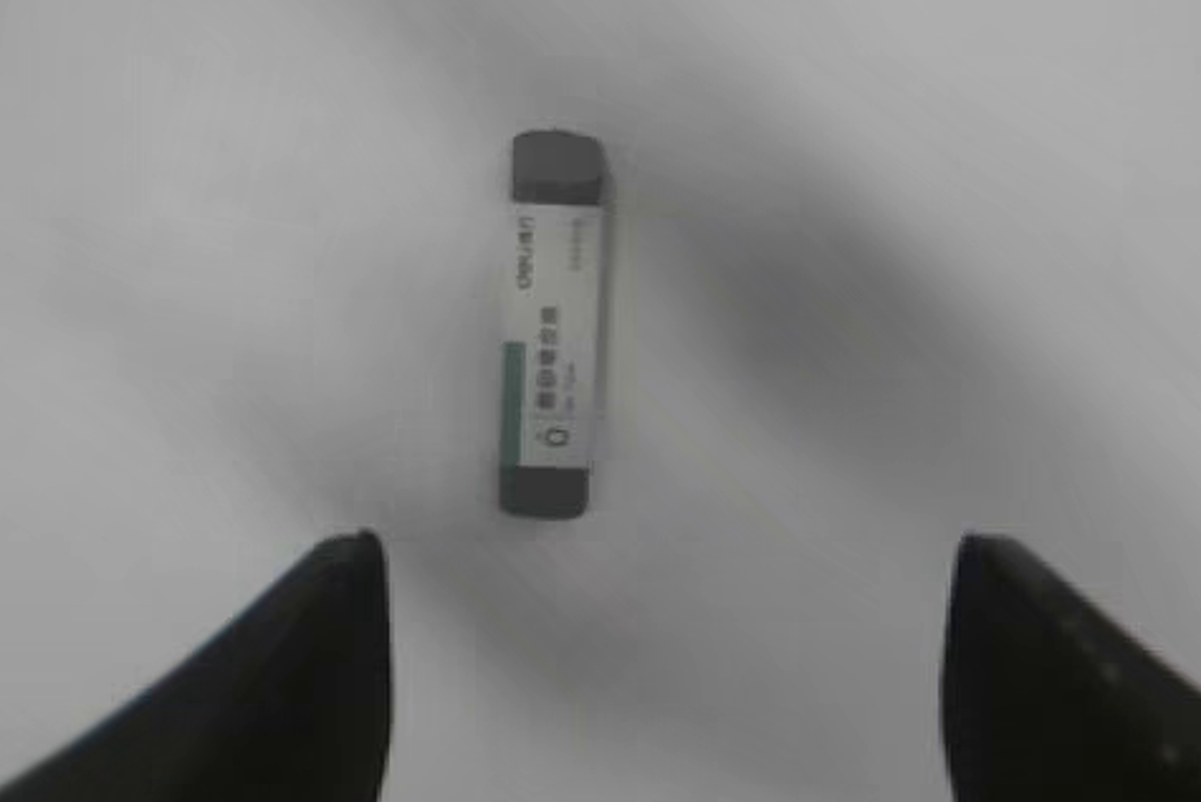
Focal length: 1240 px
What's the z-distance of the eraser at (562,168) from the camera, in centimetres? 21.0 centimetres
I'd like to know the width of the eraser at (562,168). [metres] 0.016 metres
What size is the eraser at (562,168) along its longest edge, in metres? 0.065 metres
